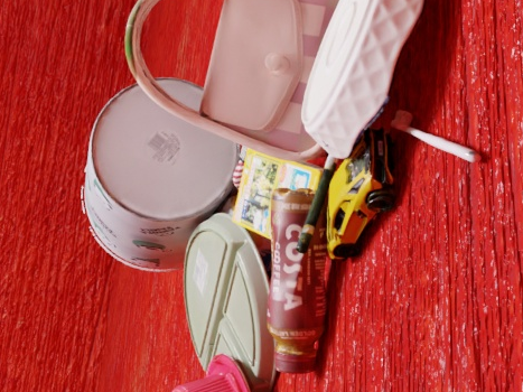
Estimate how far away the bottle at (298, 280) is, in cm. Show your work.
Opposite edges: (301, 189), (294, 372)
Real size ≈ 17.7 cm
Size in the image = √((301 - 294)² + (372 - 189)²) = 183 px
Focal length ≈ 1030 px
Depth = focal length · real size / size in the image = 1030 · 17.7 / 183 = 99.6 cm
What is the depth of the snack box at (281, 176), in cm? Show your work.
Opposite edges: (283, 159), (263, 238)
Real size ≈ 8.6 cm
Size in the image = √((283 - 263)² + (238 - 159)²) = 81 px
Depth = focal length · real size / size in the image = 1030 · 8.6 / 81 = 109.4 cm
